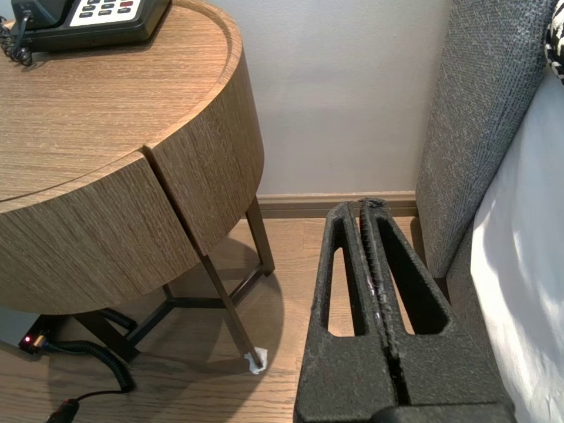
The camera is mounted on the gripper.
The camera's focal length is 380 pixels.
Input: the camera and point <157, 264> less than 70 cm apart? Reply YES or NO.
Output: YES
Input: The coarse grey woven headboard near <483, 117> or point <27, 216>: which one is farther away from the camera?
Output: coarse grey woven headboard near <483, 117>
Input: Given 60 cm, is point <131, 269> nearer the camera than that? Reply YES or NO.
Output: YES
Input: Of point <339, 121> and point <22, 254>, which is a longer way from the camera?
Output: point <339, 121>
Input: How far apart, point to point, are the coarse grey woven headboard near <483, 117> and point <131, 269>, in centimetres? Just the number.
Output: 36.0
